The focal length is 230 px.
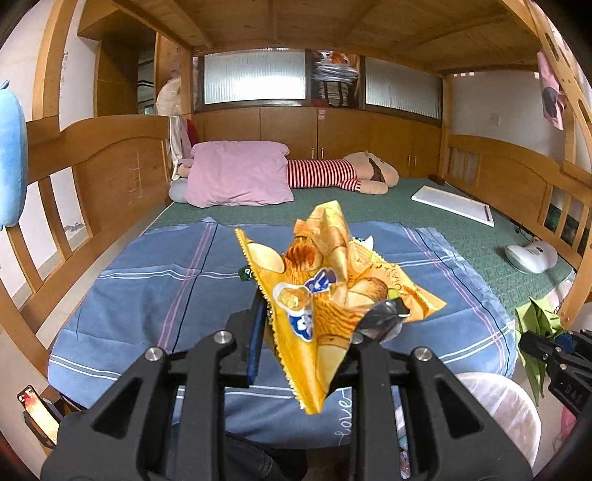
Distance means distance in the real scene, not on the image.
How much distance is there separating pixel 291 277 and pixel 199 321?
0.38m

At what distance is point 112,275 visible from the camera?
49.0cm

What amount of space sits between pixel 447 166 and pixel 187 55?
212.8cm

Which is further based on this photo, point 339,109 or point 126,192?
point 339,109

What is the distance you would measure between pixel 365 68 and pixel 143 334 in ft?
6.15

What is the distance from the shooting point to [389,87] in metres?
1.33

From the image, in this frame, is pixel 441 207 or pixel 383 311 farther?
pixel 441 207

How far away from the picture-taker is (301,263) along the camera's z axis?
0.356ft

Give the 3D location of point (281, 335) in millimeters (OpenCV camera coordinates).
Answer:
(-5, 36, 82)

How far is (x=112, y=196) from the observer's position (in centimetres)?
59.4

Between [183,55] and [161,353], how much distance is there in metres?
1.73

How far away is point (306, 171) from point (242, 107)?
668 millimetres

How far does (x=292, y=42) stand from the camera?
1041 millimetres

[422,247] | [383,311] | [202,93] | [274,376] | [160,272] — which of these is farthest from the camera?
[202,93]

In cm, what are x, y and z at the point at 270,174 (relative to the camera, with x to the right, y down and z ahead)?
(-11.9, -31.6, 105.4)

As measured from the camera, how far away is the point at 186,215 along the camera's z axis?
0.88 m

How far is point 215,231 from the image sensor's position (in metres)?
0.74

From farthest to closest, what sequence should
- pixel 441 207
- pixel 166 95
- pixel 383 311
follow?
pixel 166 95 → pixel 441 207 → pixel 383 311

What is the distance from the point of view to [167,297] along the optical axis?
443mm

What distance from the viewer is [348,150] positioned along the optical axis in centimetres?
149.3

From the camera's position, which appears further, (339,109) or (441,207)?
(339,109)

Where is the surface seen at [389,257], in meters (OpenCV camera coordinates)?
(0.266, 0.050, 0.612)

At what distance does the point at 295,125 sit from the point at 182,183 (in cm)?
84.0
